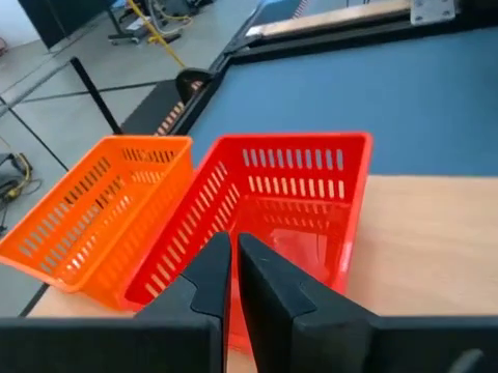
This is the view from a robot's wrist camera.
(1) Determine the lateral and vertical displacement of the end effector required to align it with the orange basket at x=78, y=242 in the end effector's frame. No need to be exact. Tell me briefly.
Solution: You'd move 12cm to the left and 10cm down.
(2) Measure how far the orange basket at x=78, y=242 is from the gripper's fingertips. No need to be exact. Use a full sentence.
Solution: Right now, the orange basket at x=78, y=242 is 24cm from the gripper tips.
